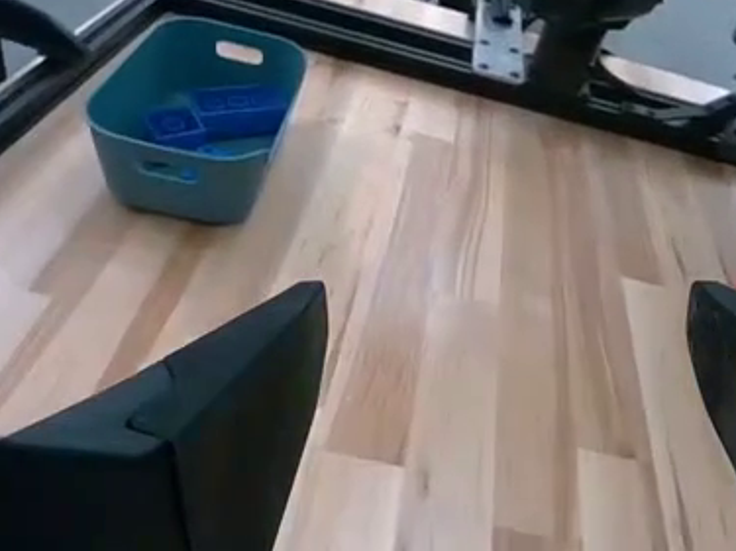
What is the true length of the blue block seen at 240,110, not its size in pixels? -> Around 0.060 m
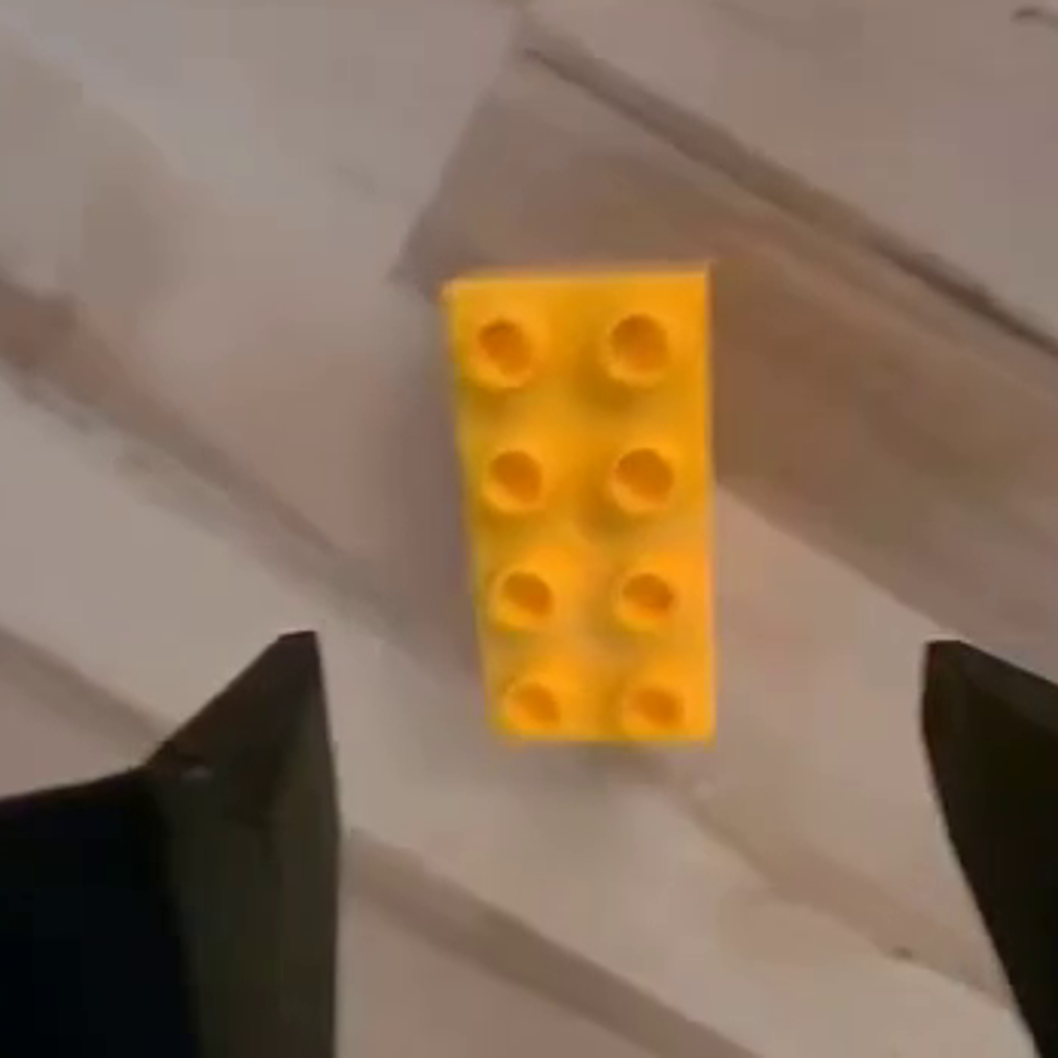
What is the true length of the yellow block, not its size in pixels? -> Around 0.063 m
